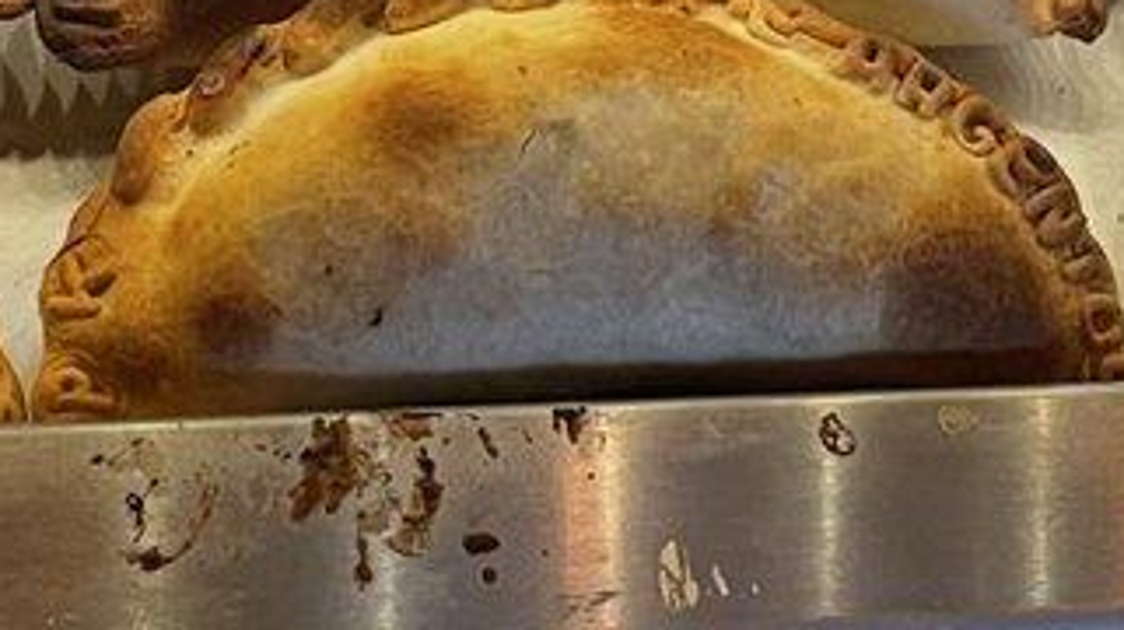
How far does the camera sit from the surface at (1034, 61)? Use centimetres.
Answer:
63.3 cm
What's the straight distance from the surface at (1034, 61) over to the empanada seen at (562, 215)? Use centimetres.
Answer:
12.0 cm
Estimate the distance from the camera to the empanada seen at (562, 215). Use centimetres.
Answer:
54.0 cm
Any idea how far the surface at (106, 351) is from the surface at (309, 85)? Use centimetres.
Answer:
4.7 cm
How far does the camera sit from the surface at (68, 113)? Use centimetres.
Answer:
60.1 cm
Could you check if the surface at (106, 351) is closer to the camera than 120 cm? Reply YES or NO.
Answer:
YES
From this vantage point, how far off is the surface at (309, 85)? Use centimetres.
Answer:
54.6 cm
